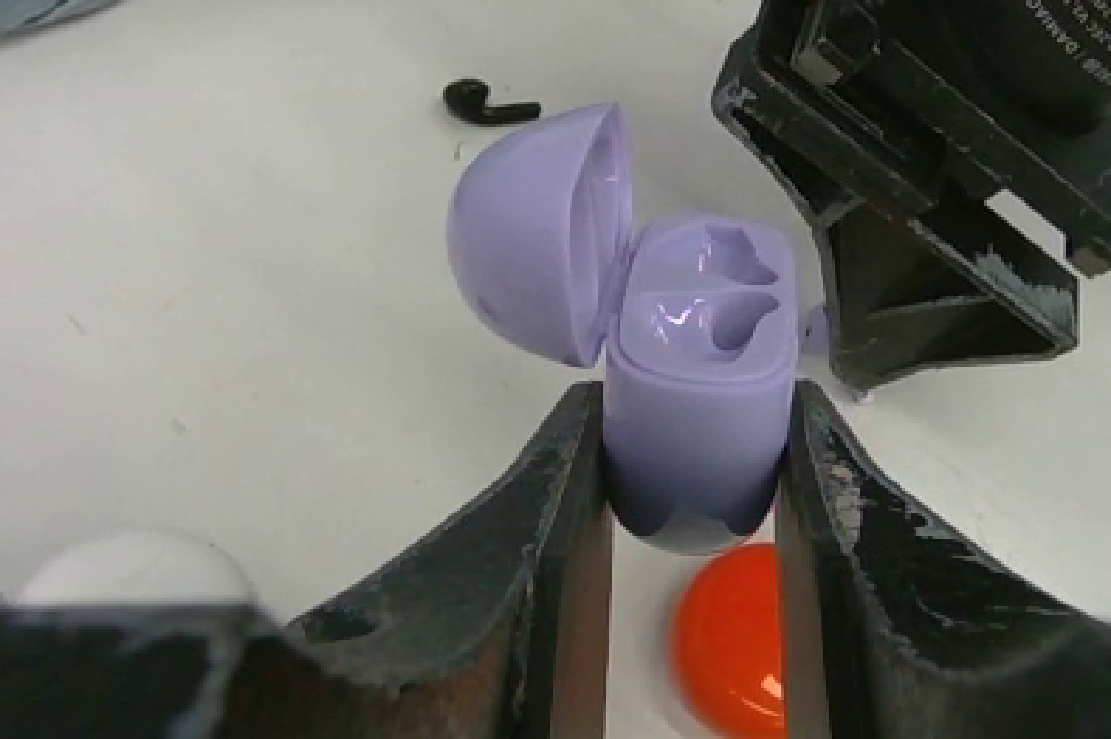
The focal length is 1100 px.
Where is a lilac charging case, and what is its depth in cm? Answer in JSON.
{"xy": [686, 300], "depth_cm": 11.8}
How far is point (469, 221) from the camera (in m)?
0.11
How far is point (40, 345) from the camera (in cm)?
28.7
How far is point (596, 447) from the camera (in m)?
0.12
